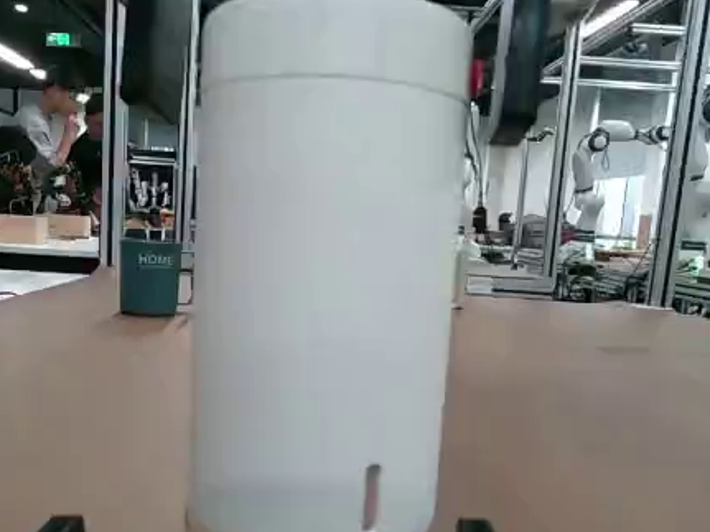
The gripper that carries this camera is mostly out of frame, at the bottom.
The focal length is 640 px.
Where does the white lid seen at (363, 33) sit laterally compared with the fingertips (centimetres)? 1.8 centimetres to the right
